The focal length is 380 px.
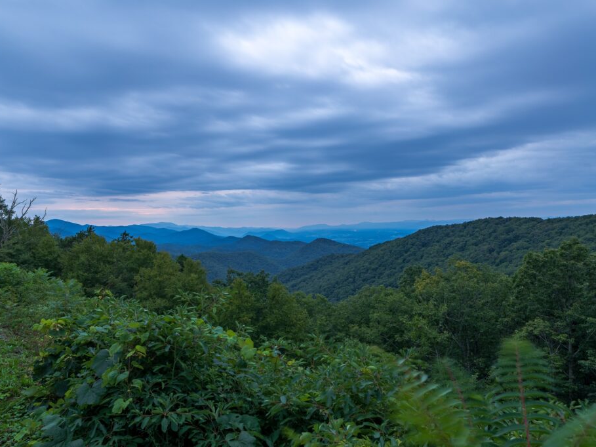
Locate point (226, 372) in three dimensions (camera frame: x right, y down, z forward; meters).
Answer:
(-0.49, 1.01, 2.56)

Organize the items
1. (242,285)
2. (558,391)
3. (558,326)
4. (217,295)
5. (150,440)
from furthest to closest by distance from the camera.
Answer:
(242,285)
(558,326)
(217,295)
(150,440)
(558,391)

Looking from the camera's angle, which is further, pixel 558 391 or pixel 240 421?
pixel 240 421

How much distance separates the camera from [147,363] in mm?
2370

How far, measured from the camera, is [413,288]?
42.3 meters

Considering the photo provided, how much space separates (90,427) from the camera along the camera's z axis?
7.23 feet

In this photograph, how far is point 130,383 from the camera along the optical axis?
2.27m

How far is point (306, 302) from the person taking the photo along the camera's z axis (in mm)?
40266

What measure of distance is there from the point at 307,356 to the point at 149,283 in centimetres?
2309

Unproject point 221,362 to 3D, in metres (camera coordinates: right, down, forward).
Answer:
(-0.52, 0.93, 2.53)

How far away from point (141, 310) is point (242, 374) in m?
1.08

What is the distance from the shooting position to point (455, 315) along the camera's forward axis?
1259 inches

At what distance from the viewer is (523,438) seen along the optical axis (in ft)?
2.86

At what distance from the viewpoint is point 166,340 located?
2337 millimetres

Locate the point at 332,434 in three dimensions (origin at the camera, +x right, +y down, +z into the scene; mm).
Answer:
(167, 1026, 1855)

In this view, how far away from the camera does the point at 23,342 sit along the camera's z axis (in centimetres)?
582

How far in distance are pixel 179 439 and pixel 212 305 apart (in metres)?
1.05

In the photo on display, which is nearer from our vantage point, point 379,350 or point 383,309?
point 379,350

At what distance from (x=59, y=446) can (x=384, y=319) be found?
30789 millimetres

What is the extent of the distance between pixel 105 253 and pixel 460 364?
85.6 feet

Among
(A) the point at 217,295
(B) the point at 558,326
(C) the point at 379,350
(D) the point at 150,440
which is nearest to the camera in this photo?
(C) the point at 379,350

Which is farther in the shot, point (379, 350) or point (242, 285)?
point (242, 285)

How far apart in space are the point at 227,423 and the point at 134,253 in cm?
2742
